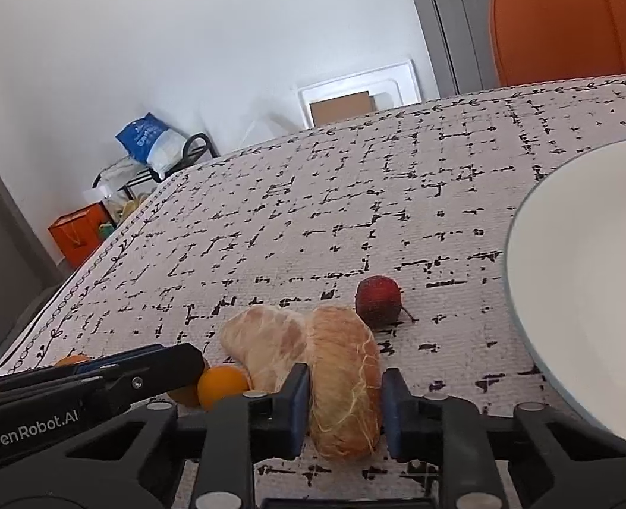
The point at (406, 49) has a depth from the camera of 1.5 metres.
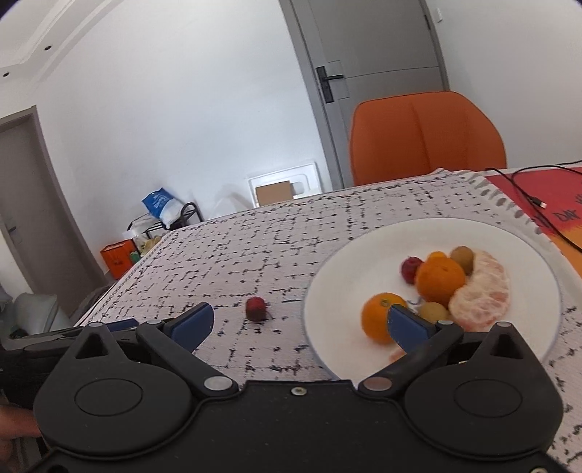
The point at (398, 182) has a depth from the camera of 0.5 metres.
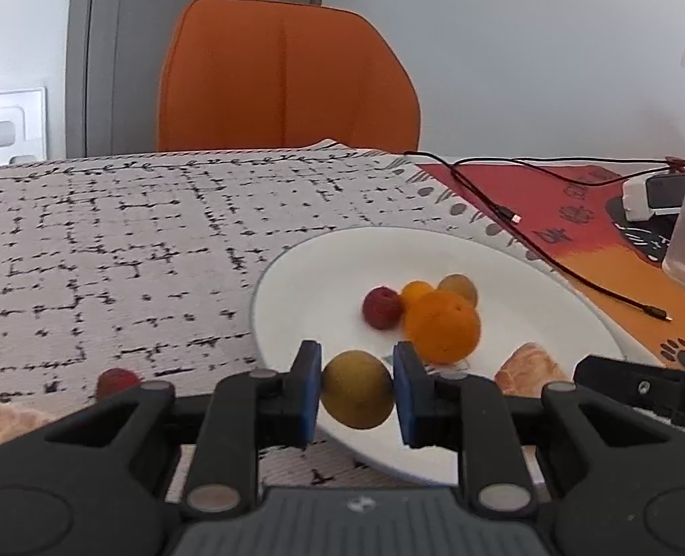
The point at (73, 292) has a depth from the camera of 0.3 metres.
